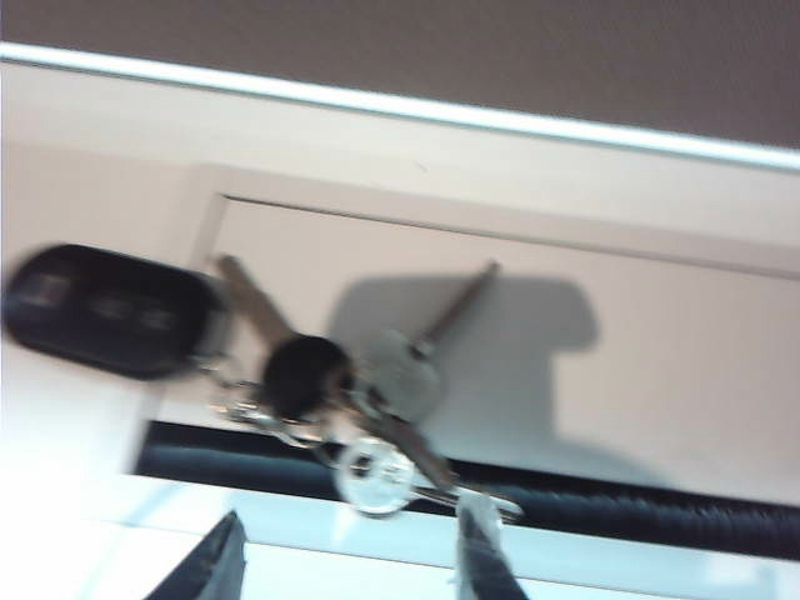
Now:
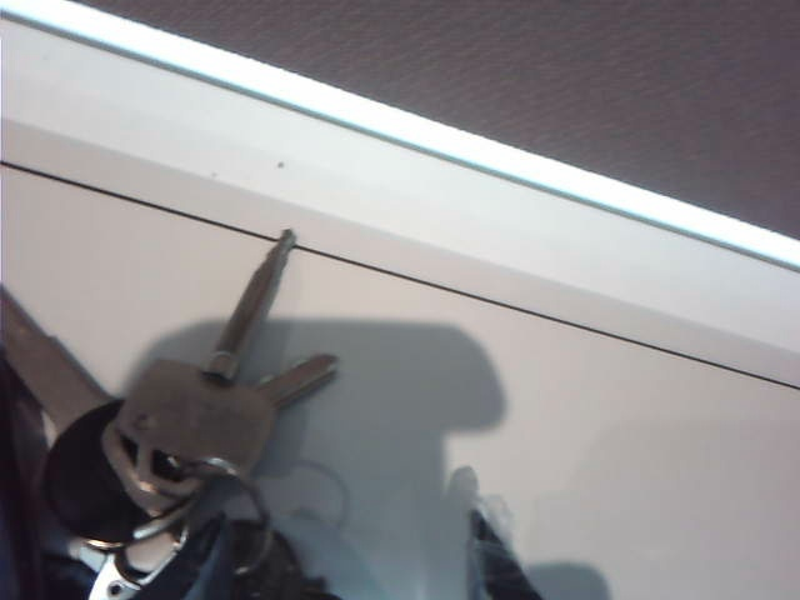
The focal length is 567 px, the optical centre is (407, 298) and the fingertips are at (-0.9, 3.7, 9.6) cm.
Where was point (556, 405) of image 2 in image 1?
[640, 328]
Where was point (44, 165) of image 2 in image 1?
[261, 195]
